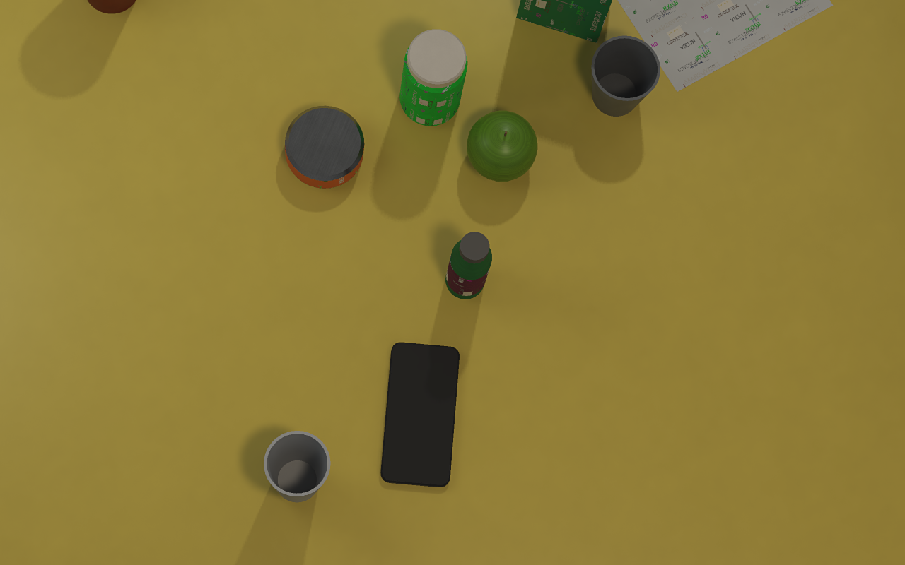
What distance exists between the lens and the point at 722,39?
2400 mm

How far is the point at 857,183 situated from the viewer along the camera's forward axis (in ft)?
7.77

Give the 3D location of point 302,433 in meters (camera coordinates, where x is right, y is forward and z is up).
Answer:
(-0.150, 2.152, -0.152)

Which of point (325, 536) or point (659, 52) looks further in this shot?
point (659, 52)

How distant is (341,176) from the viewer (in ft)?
7.53

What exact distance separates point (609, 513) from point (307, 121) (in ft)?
1.73

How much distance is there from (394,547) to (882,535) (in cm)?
51.4

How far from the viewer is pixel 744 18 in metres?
2.41

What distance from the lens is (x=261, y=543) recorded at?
2219 mm

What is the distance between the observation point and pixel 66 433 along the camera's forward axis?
223.5 centimetres

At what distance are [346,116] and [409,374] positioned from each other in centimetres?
28.7

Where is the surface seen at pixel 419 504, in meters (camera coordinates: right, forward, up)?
(-0.034, 2.241, -0.232)

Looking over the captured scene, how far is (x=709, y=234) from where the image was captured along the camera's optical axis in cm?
234.0

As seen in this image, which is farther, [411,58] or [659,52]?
[659,52]

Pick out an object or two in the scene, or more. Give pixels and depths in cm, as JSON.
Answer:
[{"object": "phone", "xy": [420, 414], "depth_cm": 225.7}, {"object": "cup", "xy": [297, 465], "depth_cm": 223.9}]

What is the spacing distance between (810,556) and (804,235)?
35.1 centimetres

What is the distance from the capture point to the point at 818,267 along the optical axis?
2.34m

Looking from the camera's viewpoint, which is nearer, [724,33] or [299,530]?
[299,530]
